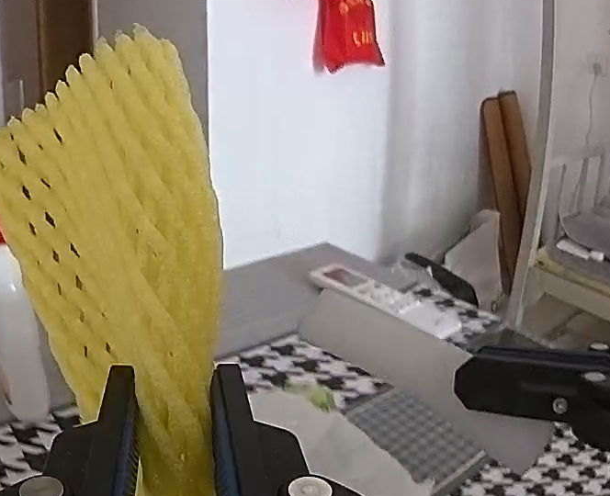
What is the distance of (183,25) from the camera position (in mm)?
1463

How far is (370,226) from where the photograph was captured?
2.020 meters

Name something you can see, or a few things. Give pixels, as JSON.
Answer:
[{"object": "yellow foam net", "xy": [123, 259]}]

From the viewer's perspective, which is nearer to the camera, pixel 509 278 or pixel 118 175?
pixel 118 175

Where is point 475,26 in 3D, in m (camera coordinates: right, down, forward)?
(0.736, -0.882, 2.129)

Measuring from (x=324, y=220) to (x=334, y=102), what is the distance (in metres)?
0.385

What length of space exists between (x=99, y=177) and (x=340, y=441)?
0.282m

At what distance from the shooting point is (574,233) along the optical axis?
1594mm

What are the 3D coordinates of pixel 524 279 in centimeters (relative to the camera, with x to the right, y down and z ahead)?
(63.5, 9.0, 154.1)

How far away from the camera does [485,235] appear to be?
7.397ft

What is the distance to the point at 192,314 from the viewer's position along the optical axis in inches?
4.15

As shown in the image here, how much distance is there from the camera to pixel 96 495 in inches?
2.96

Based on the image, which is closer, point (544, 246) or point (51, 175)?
point (51, 175)

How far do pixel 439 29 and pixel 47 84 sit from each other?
1.863 meters

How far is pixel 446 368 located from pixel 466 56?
2.190 meters

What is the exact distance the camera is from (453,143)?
2229mm

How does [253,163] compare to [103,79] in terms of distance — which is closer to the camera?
[103,79]

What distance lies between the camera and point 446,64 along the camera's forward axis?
206.0cm
